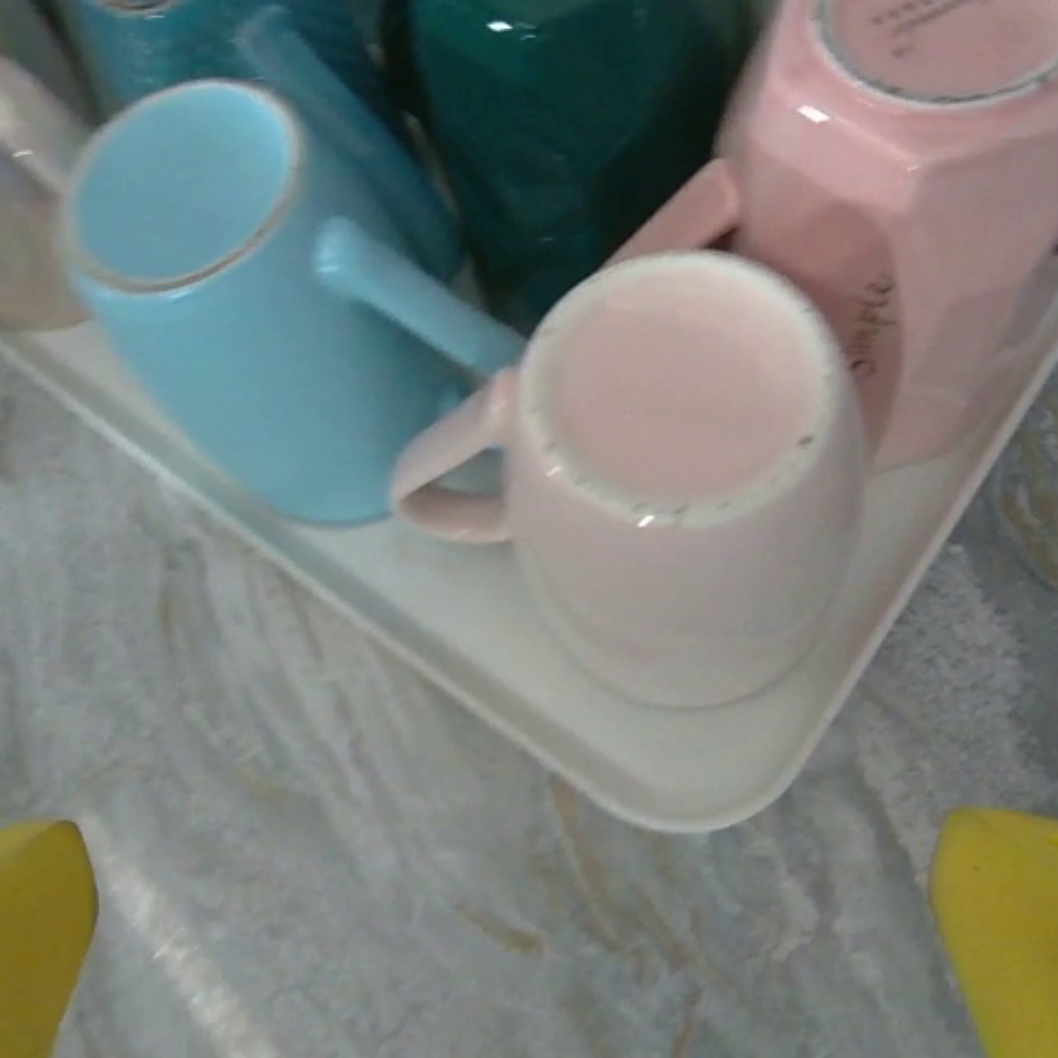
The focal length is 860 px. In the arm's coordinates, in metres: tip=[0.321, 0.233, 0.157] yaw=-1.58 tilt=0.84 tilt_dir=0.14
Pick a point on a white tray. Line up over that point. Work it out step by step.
White tray: at (666, 772)
Where the gripper would land: (604, 869)
Error right in the picture ≈ 0.018 m
Error up in the picture ≈ 0.023 m
Picture right, in the arm's axes = (cos(yaw), sin(yaw)) = (cos(-1.58), sin(-1.58)) = (-0.009, -1.000)
Picture up, in the arm's axes = (-sin(yaw), cos(yaw)) = (1.000, -0.009)
Move = error right * picture right + error up * picture up = 0.018 * (-0.009, -1.000) + 0.023 * (1.000, -0.009) = (0.023, -0.018) m
New position = tip + move = (0.321, 0.233) + (0.023, -0.018) = (0.344, 0.215) m
Length of the move = sqrt(0.023^2 + (-0.018)^2) = 0.029 m
Lined up already (within 0.02 m)? 0.029 >= 0.02, so no
